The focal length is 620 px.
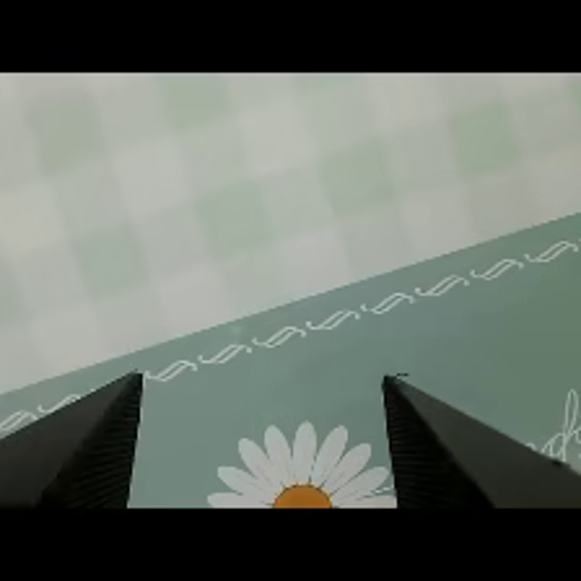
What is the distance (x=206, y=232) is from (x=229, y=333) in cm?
6.2

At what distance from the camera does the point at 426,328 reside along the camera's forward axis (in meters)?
0.378

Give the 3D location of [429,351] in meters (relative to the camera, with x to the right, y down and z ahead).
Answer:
(0.096, 0.031, 0.379)

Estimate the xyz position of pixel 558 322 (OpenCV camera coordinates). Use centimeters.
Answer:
(17.5, 1.4, 37.9)

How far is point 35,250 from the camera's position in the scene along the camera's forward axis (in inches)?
14.59

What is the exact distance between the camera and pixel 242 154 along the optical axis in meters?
0.367

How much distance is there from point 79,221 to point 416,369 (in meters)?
0.221

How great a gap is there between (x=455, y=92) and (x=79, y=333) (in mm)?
266

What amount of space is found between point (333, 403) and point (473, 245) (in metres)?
0.128

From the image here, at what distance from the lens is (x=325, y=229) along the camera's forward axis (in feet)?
1.221

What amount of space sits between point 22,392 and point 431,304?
0.254 metres

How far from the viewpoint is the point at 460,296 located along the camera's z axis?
1.236 ft

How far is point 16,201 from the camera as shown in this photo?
0.368 meters

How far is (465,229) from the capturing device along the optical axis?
37.3 cm

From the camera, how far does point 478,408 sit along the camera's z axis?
38.3cm

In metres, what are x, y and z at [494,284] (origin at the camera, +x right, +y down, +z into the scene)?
(0.135, -0.010, 0.376)

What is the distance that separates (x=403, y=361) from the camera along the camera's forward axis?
1.246 feet

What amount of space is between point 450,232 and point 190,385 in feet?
0.596
